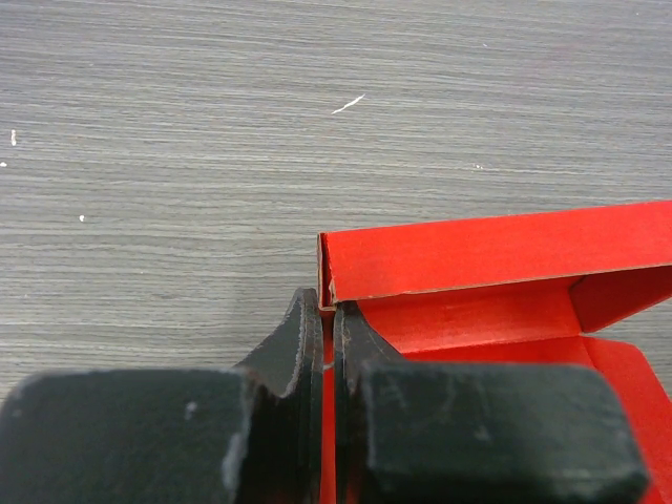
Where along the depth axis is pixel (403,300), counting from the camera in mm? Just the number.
188
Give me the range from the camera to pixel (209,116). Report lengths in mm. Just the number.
234
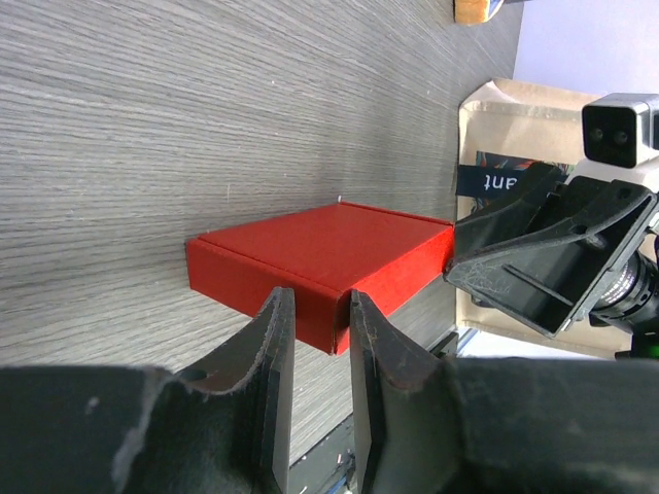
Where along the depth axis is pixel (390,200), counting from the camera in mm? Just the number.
350
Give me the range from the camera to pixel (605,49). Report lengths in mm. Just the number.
636
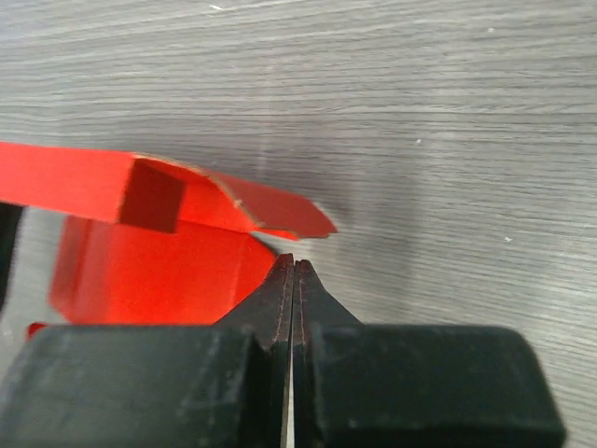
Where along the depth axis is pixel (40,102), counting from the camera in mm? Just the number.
255
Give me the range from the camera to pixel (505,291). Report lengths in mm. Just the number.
143
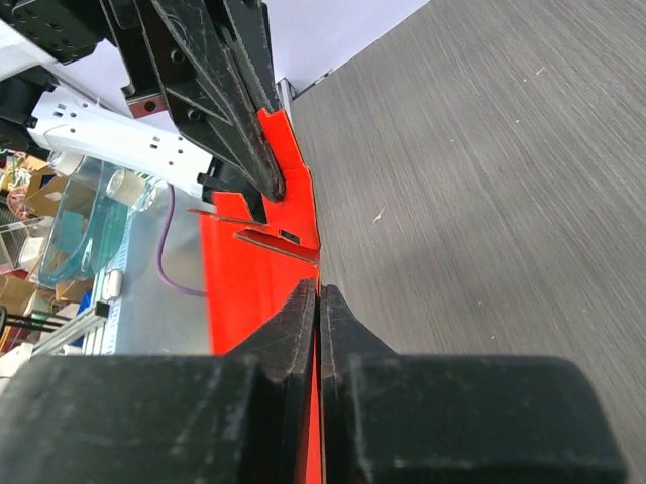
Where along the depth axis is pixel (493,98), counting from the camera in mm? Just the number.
462
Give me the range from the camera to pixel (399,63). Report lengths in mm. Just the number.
579
